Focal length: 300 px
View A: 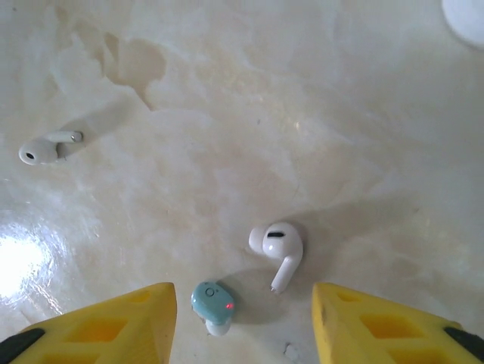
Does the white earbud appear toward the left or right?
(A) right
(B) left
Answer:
B
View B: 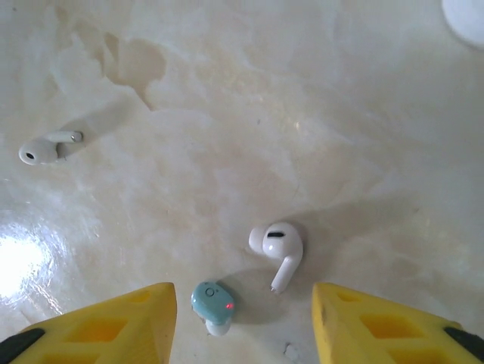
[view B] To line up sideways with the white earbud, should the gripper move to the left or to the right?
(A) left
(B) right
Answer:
A
